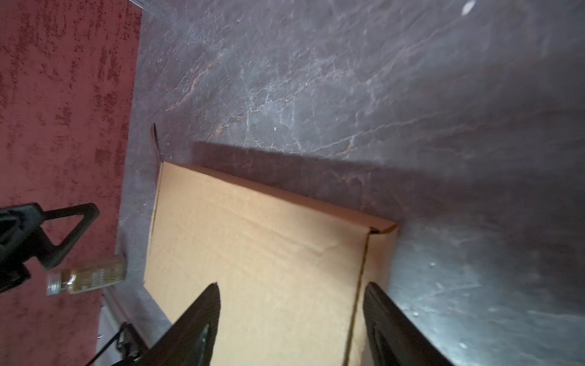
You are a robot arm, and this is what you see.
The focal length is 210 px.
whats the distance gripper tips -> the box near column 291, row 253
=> about 48 mm
